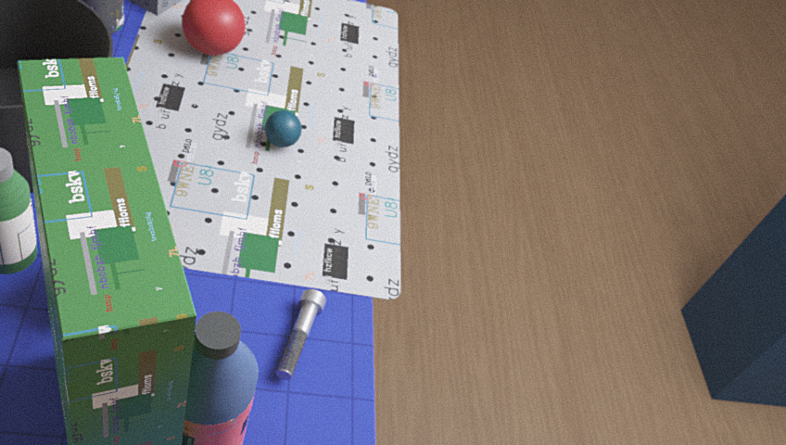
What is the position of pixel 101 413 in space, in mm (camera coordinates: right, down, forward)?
(-147, 96, 385)

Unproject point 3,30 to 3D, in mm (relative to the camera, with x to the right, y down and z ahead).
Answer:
(-420, -207, 825)

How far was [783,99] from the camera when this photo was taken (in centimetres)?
304.2

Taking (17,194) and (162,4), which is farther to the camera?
(162,4)

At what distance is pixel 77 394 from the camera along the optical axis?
364mm

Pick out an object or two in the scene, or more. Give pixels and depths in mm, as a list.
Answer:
- ball (283,129): 862 mm
- bolt (300,332): 709 mm

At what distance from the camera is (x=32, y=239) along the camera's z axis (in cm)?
69.2

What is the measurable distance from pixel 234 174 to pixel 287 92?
0.166 metres

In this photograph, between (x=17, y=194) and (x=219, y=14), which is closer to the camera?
(x=17, y=194)

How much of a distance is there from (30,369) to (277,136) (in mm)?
359

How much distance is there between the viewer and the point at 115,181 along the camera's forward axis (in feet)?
1.282

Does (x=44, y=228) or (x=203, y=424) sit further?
(x=203, y=424)

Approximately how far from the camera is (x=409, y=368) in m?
1.763

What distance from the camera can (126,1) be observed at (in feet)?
3.286

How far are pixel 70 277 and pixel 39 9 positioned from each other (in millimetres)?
579

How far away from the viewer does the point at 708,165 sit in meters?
2.608

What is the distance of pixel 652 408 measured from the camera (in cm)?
186.4

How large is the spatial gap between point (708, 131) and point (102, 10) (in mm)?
2363
